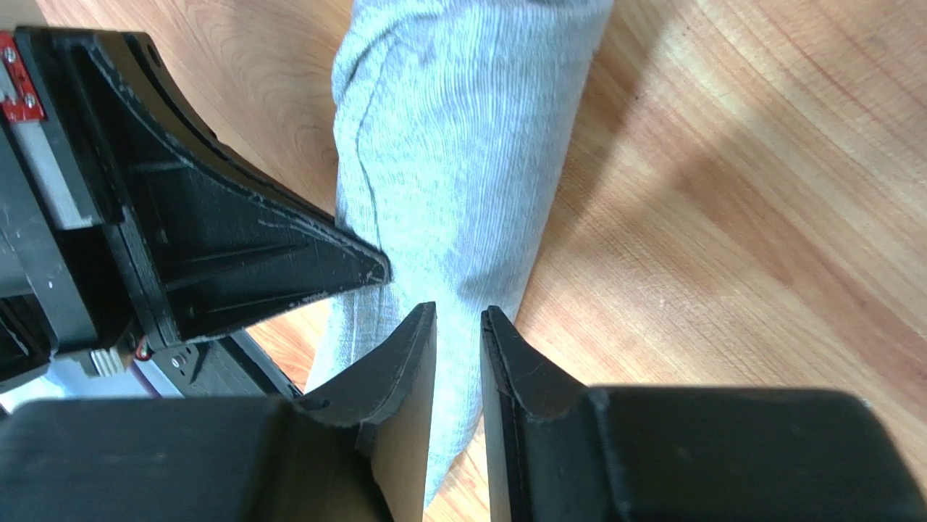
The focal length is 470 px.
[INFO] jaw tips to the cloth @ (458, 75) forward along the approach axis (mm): 37
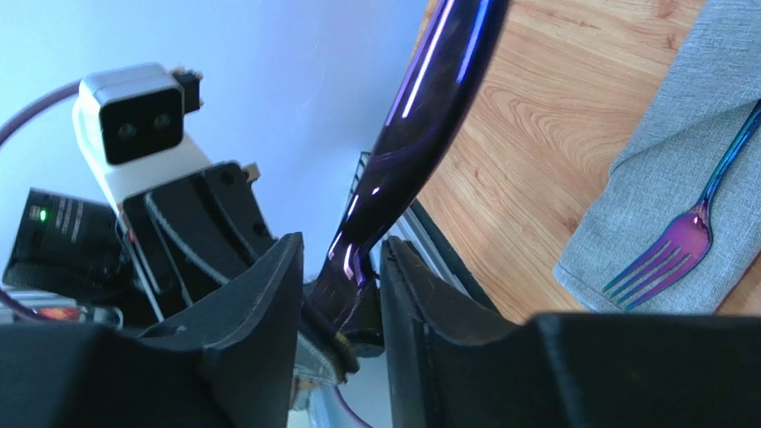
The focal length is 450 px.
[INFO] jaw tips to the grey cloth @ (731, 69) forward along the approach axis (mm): 115
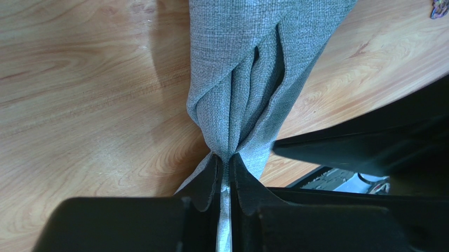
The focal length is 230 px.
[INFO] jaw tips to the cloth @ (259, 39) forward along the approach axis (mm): 7
